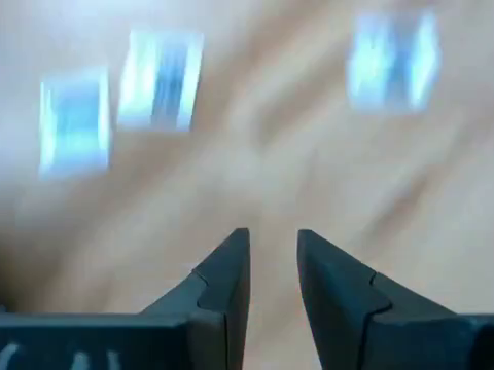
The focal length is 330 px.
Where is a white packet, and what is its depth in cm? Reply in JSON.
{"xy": [75, 123], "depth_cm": 25.0}
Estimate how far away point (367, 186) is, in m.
0.24
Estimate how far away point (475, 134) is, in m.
0.26
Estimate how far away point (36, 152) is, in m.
0.24
